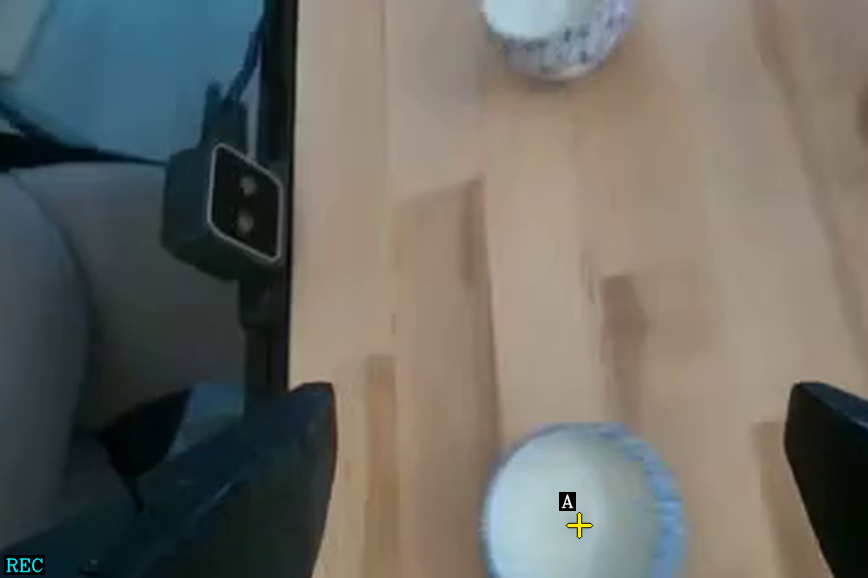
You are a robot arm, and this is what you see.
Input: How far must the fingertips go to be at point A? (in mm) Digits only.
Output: 147
